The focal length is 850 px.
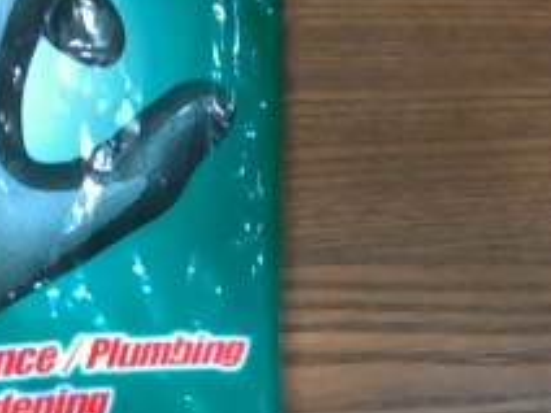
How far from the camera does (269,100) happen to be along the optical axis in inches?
6.92

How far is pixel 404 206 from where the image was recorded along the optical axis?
198mm

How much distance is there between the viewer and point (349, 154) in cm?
19.3

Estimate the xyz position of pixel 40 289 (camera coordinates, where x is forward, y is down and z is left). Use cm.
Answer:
(15.8, 1.6, 4.5)

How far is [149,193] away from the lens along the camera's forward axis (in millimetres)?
164

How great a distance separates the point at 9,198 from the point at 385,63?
0.090 m

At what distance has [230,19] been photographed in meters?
0.168

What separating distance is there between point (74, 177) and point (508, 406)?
11.9cm

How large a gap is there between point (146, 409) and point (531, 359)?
0.097 metres

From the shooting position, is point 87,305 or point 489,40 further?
point 489,40

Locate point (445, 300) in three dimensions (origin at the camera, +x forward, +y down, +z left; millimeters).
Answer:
(203, 22, -39)

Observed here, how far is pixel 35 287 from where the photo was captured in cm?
15.8

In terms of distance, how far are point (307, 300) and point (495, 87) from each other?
68mm

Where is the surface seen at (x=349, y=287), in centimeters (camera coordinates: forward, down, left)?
(19.5, 1.8, -1.6)

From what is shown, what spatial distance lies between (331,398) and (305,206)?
4.4 cm

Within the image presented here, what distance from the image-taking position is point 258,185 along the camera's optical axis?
0.175 metres

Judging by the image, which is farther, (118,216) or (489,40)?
(489,40)

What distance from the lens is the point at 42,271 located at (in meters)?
0.158

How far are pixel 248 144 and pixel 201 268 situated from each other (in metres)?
0.027

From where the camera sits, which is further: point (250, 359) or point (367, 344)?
point (367, 344)

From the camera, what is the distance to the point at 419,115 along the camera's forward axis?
0.648 feet
